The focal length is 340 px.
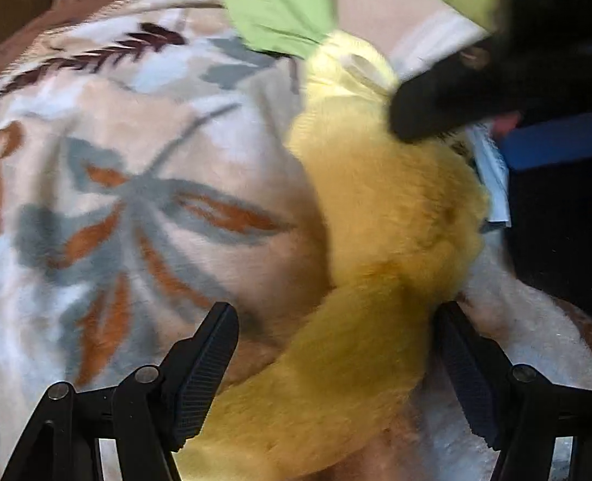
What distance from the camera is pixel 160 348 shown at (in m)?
0.127

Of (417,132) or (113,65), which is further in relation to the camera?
(113,65)

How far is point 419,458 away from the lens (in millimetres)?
103

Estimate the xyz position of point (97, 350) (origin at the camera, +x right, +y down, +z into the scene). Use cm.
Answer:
(-8.9, 4.9, 12.4)

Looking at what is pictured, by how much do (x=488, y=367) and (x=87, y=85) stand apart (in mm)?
269

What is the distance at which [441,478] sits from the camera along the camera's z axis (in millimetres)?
98

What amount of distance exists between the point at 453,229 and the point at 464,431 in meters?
0.085

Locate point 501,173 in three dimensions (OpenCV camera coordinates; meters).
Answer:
(0.078, -0.025, 0.109)

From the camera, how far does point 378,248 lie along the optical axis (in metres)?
0.099

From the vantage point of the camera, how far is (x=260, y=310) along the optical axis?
0.435 feet

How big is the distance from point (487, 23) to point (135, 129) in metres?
0.211

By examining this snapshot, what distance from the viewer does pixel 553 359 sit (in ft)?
0.378

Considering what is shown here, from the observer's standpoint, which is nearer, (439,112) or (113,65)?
(439,112)

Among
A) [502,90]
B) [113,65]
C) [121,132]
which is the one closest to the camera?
[502,90]

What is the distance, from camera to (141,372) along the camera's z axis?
7.7cm

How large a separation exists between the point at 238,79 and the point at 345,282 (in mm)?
156

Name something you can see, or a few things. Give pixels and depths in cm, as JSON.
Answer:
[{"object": "leaf-patterned blanket", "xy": [107, 189], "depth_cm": 15.1}, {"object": "fuzzy yellow cloth", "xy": [385, 243], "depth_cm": 9.8}]

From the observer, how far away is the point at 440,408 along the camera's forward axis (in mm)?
112
